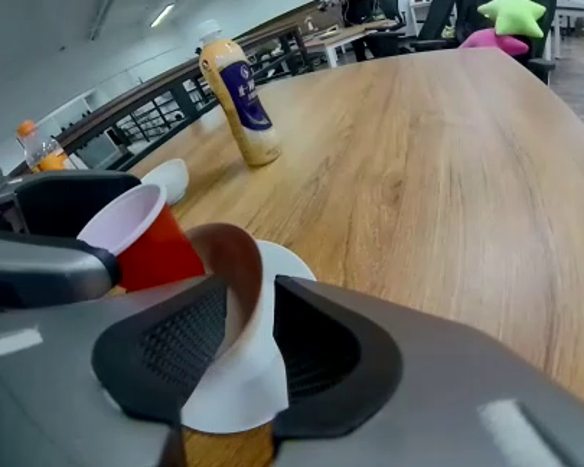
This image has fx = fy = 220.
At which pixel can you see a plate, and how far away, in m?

(297, 263), 0.2 m

